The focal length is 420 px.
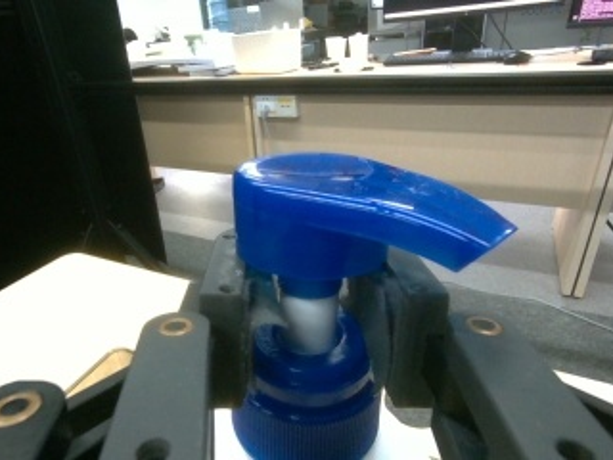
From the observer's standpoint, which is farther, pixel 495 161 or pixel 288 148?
pixel 288 148

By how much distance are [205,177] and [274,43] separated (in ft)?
4.43

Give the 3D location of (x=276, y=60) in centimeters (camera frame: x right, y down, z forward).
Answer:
(-11.2, -62.3, 152.2)

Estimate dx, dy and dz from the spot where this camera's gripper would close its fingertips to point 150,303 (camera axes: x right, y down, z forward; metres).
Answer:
(-0.191, 0.085, 0.386)

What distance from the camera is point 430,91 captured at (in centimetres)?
93.3

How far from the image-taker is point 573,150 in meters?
1.28

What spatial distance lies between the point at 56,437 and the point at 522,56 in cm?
157.3

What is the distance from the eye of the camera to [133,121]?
49.56 inches

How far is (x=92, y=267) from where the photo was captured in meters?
0.58

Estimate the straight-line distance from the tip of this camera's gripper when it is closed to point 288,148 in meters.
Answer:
1.52

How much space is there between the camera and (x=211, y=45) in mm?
1778

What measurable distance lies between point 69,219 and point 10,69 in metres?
0.52

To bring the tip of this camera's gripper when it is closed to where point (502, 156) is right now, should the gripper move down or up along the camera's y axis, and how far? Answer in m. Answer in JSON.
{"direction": "up", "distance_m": 0.236}

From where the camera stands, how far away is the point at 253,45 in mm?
1536

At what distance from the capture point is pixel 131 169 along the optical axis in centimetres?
135.3

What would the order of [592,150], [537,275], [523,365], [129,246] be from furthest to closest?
[537,275] → [129,246] → [592,150] → [523,365]

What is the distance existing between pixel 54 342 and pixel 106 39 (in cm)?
103.6

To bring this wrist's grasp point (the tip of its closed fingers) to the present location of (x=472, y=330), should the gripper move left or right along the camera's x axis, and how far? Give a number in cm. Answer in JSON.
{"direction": "right", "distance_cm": 3.0}

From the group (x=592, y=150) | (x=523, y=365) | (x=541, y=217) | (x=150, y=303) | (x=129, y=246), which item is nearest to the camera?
(x=523, y=365)

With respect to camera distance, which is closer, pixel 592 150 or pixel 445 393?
pixel 445 393

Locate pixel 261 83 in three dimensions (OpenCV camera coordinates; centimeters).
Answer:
(-12.3, -39.6, 111.5)

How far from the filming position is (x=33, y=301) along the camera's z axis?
1.668 feet

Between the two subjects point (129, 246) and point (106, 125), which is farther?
point (129, 246)

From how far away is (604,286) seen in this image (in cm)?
153.8

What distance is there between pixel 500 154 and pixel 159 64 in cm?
137.5

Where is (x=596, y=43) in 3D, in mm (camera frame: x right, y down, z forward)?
(1092, -709, 1684)

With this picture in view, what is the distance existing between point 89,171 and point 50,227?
0.24m
